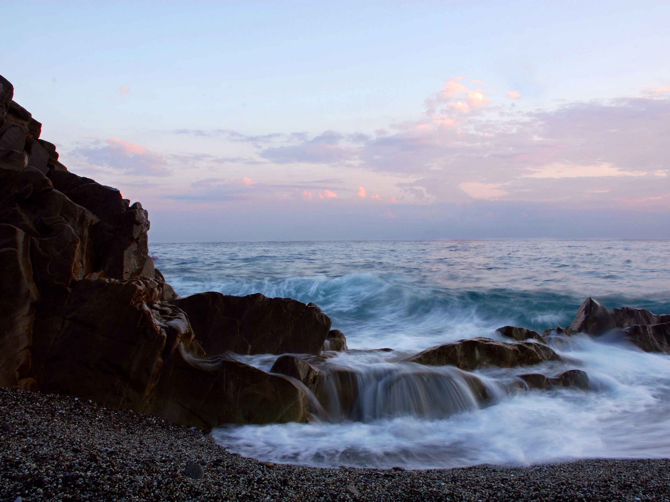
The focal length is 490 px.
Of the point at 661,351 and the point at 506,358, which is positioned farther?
the point at 661,351

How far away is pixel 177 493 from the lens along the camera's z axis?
3.05 meters

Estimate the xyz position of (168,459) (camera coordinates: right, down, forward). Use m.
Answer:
(-1.25, 1.58, 3.71)

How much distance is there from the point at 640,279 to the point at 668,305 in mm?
4604

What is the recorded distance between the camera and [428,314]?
1402 centimetres

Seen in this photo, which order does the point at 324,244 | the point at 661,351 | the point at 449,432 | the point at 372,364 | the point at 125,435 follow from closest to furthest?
the point at 125,435 → the point at 449,432 → the point at 372,364 → the point at 661,351 → the point at 324,244

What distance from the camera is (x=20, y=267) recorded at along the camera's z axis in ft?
16.2

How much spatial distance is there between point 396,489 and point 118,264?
190 inches

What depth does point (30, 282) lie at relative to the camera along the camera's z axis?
5.05 m

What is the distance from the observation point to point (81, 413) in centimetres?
455

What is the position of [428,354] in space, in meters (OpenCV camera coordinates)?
(1.36, 1.51, 7.10)

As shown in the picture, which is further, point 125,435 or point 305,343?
point 305,343

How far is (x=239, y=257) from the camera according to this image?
3172 centimetres

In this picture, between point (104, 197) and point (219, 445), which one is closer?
point (219, 445)

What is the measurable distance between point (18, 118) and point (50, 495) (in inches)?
225

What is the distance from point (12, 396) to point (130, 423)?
1.05m

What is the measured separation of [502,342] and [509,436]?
8.44 ft

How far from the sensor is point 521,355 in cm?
760

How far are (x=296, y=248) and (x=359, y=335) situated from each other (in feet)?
117

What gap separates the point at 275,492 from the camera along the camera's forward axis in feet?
10.8

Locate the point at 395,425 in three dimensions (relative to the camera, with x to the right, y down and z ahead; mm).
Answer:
(711, 2045, 5704)

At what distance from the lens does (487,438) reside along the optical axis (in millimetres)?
5412

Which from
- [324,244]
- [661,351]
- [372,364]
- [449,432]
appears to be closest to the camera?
[449,432]
